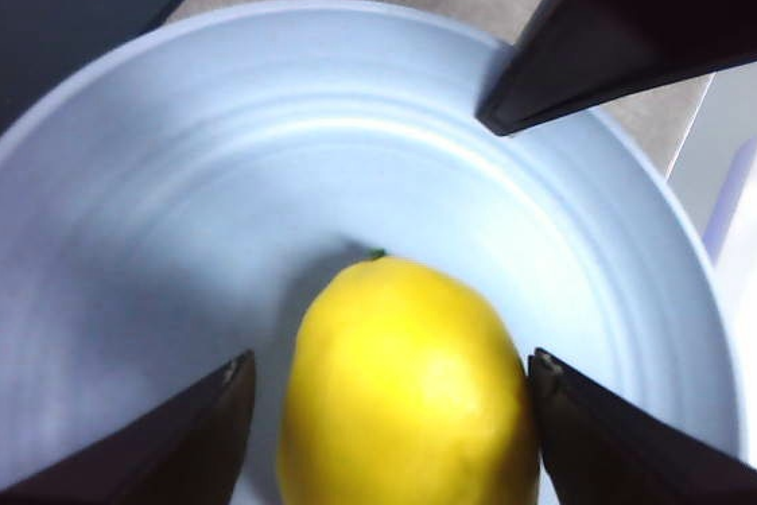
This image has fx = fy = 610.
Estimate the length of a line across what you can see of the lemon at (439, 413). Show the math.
True span ≈ 5.3 cm
Edges: (283, 413), (530, 413)
Span in pixels = 530 - 283 = 247 px
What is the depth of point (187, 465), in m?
0.097
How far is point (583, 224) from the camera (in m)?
0.208
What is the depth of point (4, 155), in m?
0.150
